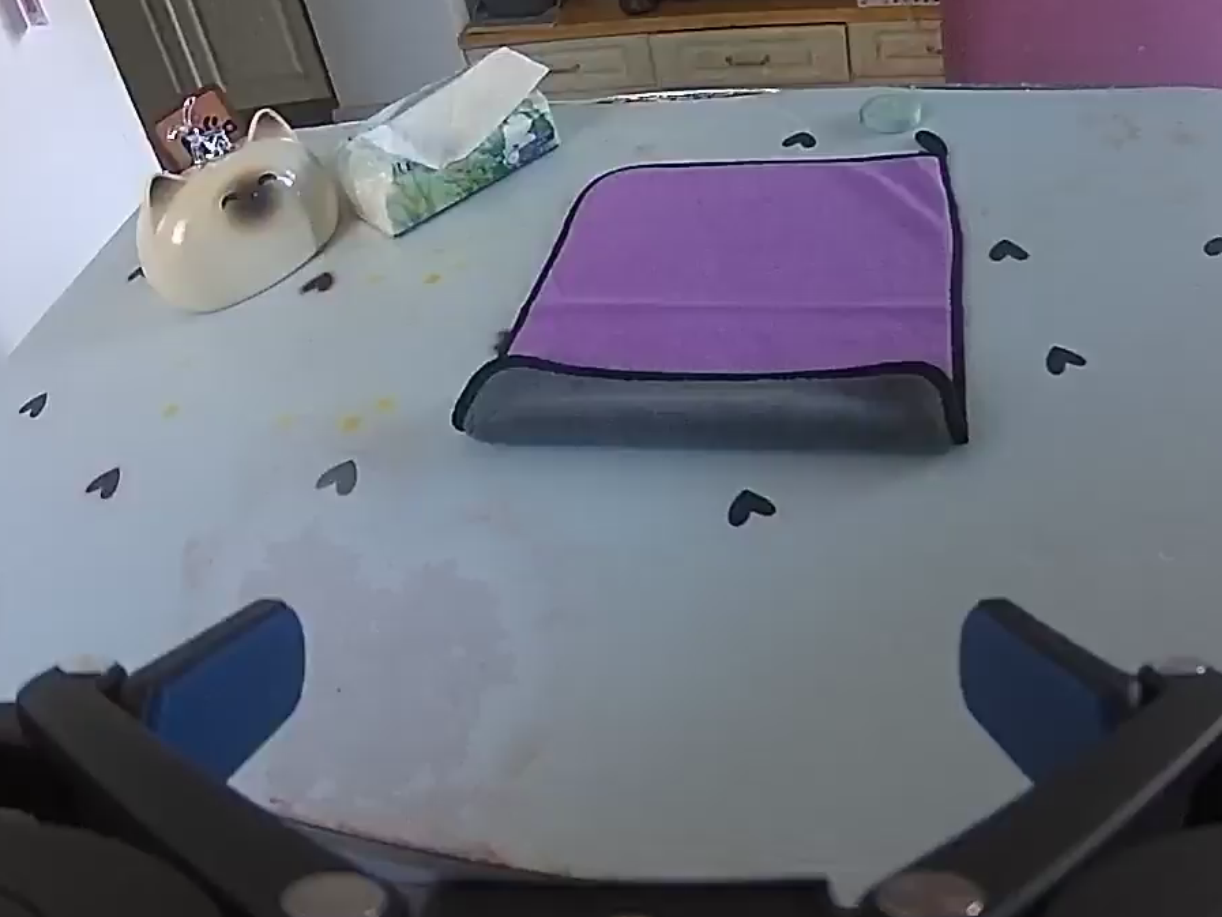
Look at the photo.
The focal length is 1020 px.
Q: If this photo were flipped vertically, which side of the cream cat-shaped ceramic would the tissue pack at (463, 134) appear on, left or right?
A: Right
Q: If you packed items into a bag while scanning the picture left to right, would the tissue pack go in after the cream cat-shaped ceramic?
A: Yes
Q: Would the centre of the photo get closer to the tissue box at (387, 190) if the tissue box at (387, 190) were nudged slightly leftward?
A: No
